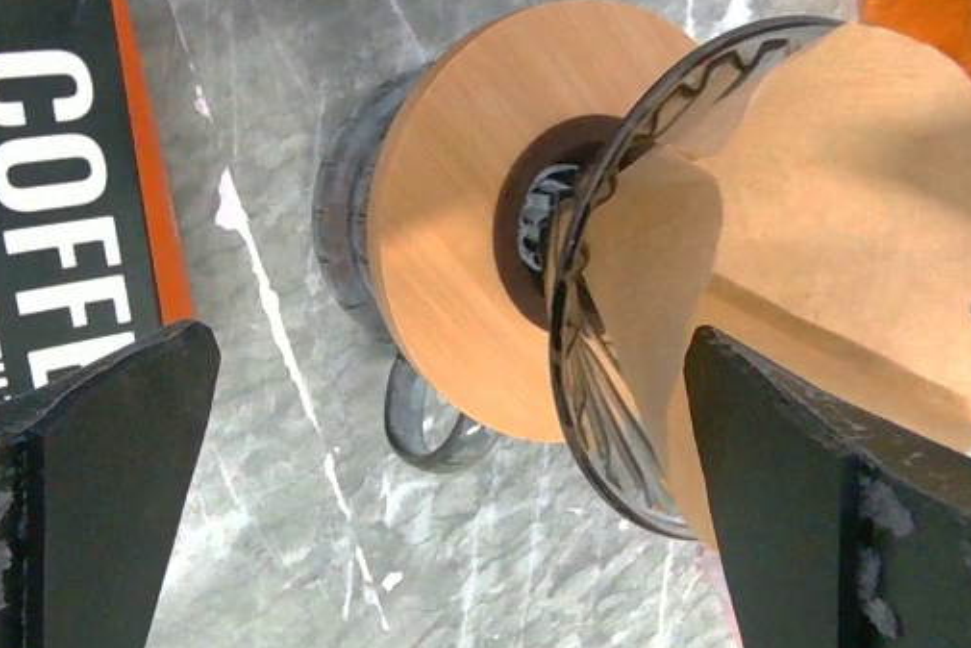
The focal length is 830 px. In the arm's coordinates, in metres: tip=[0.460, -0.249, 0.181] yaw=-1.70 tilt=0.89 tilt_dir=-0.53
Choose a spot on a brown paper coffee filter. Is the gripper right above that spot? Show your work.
Brown paper coffee filter: pixel (825, 237)
Where the gripper would land: (264, 251)
Gap right in the image ≈ 0.059 m
Gap up in the image ≈ 0.020 m
Image right, in the arm's axes = (cos(yaw), sin(yaw)) = (cos(-1.70), sin(-1.70)) = (-0.129, -0.992)
Image up, in the arm's axes = (-sin(yaw), cos(yaw)) = (0.992, -0.129)
Move = gap right × image right + gap up × image up = 0.059 × (-0.129, -0.992) + 0.020 × (0.992, -0.129) = (0.012, -0.061) m
Target = tip + move = (0.460, -0.249) + (0.012, -0.061) = (0.472, -0.310) m
Distance to move = √(0.012² + (-0.061)²) = 0.062 m
Lined up (within 0.02 m)? 0.062 ≥ 0.02, so no
